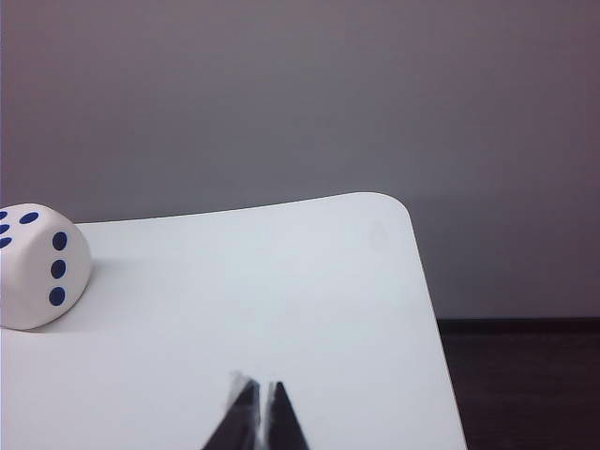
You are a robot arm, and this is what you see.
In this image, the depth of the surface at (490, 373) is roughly 42 inches.
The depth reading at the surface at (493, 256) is 37 inches.
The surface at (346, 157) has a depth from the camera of 32 inches.
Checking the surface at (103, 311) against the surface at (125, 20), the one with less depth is the surface at (103, 311).
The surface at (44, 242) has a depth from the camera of 14 inches.
